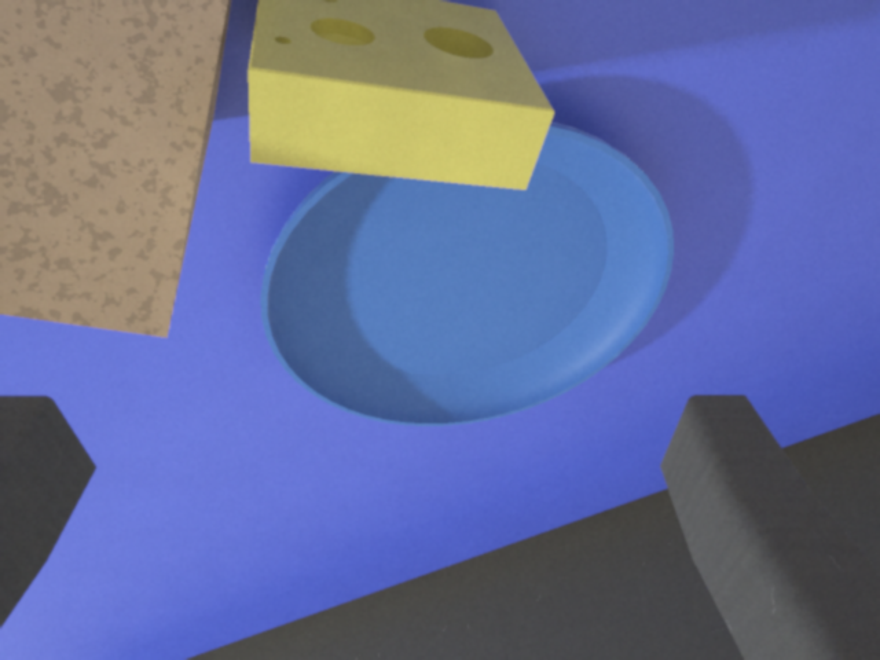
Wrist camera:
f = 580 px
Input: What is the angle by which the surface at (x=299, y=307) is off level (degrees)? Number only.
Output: 25
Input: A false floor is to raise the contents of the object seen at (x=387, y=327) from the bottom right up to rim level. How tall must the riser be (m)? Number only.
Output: 0.019
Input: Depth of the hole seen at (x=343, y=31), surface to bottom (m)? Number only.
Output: 0.004
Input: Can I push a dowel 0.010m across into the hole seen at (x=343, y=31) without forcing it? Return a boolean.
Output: True
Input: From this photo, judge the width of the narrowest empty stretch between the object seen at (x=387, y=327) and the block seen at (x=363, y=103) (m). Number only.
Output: 0.005
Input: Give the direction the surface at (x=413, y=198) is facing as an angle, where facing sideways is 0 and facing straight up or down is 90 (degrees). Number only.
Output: 90
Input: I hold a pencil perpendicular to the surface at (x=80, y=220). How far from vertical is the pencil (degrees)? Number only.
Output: 53
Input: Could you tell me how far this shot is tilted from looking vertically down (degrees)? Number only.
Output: 49
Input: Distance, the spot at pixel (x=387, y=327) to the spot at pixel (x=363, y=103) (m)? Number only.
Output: 0.166
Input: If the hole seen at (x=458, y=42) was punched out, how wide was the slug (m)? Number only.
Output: 0.021
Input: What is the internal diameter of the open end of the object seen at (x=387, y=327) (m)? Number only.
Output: 0.184
